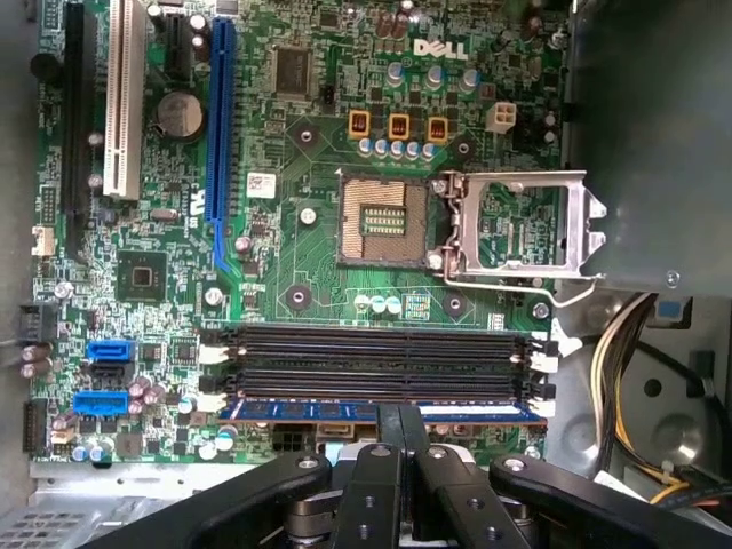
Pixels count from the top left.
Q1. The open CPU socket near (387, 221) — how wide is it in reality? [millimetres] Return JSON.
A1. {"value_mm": 40}

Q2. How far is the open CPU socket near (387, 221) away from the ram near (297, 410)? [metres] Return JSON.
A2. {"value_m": 0.094}

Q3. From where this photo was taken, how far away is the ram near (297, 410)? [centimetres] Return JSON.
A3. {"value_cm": 19.6}

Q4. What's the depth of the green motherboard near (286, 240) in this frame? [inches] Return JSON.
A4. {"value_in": 8.3}

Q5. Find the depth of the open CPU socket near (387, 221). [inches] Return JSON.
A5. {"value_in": 8.4}

